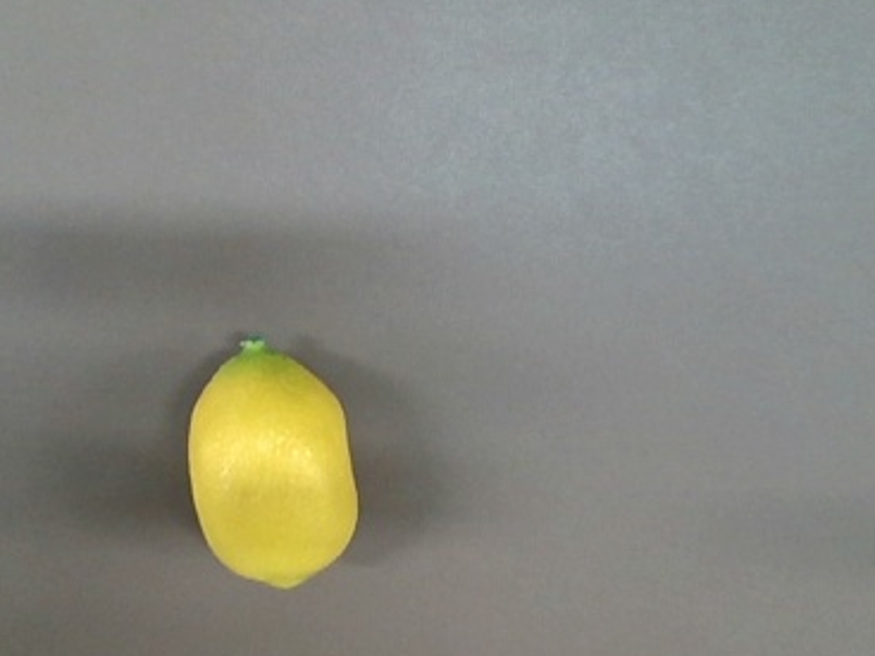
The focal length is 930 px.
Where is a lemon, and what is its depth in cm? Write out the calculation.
Pixel: (268, 449)
Opposite edges: (250, 340), (289, 587)
Size in pixels = √((289 - 250)² + (587 - 340)²) = 250 px
True size ≈ 9.4 cm
Depth = focal length · true size / size in pixels = 930 · 9.4 / 250 = 35.0 cm
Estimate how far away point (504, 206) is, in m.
0.349
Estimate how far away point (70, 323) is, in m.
0.366
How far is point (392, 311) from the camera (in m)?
0.361
